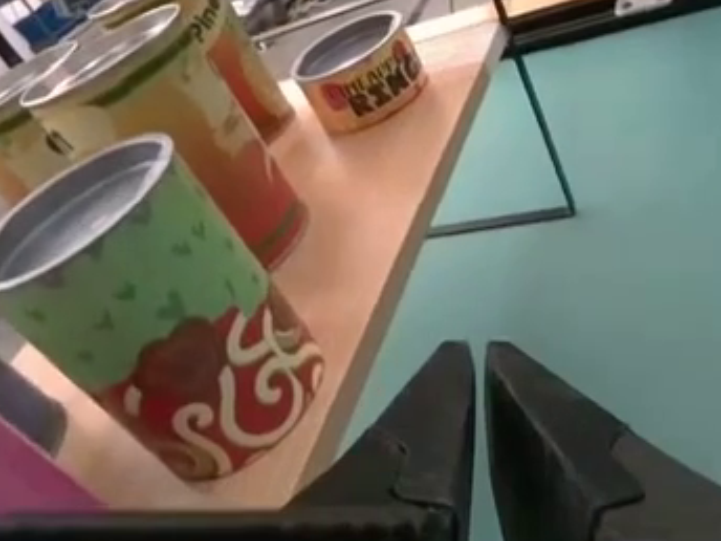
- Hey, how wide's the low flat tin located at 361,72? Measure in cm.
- 6.0cm
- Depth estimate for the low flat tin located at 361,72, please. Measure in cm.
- 32.9cm
